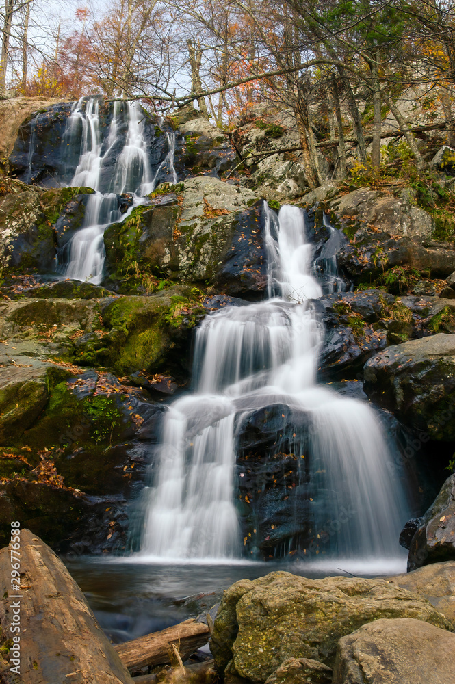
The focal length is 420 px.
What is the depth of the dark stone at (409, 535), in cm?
498.0
